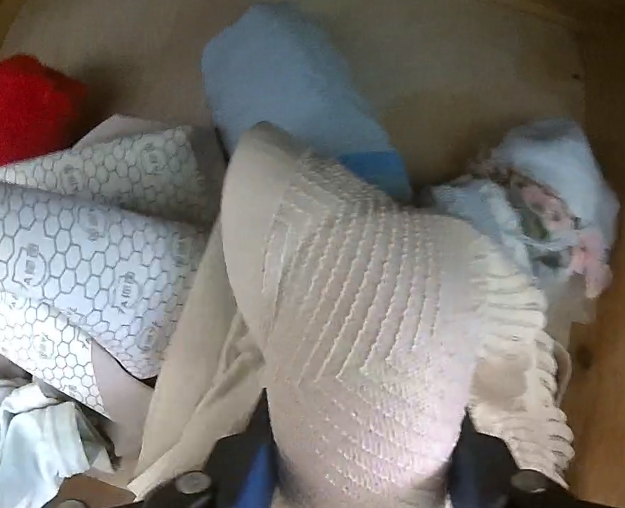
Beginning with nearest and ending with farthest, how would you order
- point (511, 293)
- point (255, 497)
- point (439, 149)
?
1. point (255, 497)
2. point (511, 293)
3. point (439, 149)

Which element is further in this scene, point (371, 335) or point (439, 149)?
point (439, 149)

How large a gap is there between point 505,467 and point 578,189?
0.430ft

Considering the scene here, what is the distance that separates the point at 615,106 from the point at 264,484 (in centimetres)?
21.4

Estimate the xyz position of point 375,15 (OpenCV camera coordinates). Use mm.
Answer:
(26, -110, 174)

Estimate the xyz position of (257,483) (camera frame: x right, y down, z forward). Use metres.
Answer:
(-0.012, 0.045, 0.077)

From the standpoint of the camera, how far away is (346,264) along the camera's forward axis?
89 mm

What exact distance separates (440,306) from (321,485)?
0.047 meters

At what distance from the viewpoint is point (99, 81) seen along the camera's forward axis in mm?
180

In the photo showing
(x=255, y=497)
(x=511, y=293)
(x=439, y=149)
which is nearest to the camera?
(x=255, y=497)

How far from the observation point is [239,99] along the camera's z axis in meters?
0.171

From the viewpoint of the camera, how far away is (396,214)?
9.4cm

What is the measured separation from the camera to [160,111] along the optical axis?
176mm

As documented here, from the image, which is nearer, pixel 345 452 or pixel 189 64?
pixel 345 452

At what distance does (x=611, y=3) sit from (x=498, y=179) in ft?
0.370

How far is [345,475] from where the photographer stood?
0.271 feet

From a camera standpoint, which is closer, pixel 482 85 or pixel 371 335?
pixel 371 335

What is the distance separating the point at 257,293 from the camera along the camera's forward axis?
0.097 metres

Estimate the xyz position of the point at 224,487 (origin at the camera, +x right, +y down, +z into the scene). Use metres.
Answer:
(-0.018, 0.044, 0.073)

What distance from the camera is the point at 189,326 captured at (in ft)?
0.426

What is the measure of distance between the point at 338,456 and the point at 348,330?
27 millimetres

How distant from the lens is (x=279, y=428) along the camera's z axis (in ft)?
0.292

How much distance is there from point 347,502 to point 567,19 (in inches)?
8.98
